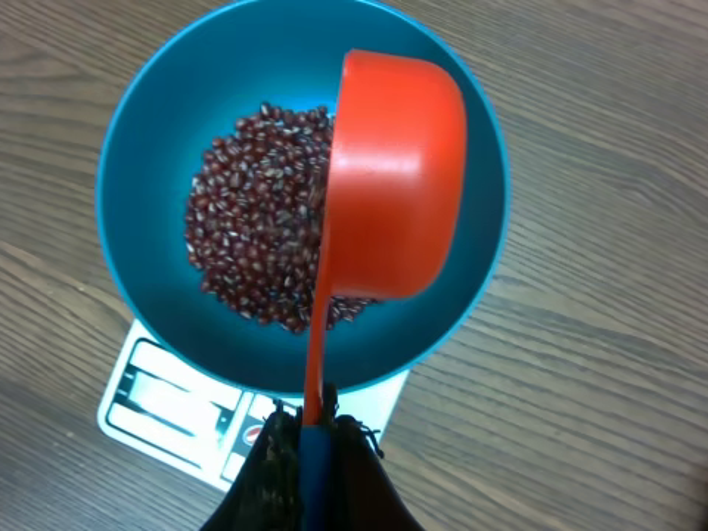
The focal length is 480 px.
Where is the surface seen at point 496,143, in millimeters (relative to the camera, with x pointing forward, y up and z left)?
(193, 48, -56)

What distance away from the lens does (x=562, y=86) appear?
1.005ft

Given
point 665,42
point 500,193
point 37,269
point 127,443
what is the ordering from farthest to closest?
1. point 665,42
2. point 37,269
3. point 127,443
4. point 500,193

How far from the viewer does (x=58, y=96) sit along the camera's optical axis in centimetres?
29.5

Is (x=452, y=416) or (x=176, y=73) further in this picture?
(x=452, y=416)

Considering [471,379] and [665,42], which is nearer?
[471,379]

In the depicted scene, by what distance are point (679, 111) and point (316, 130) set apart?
23.1 cm

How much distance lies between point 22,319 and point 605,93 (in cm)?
38.9

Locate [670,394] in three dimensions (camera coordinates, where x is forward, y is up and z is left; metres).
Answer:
(0.293, -0.076, -0.187)

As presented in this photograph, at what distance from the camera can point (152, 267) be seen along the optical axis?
210mm

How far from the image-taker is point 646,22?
12.28 inches

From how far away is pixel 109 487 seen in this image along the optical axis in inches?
10.88

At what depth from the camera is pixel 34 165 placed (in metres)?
0.290

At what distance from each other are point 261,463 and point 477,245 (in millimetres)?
155

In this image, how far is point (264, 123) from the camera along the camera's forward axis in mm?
247

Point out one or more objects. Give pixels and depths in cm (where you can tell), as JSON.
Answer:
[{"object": "red scoop", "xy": [397, 177]}, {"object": "beans", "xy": [255, 207], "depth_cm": 24.2}, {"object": "bowl", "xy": [146, 177], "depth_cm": 21.4}]

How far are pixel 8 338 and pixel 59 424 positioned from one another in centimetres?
6.2

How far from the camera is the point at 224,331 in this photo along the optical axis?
0.222 m
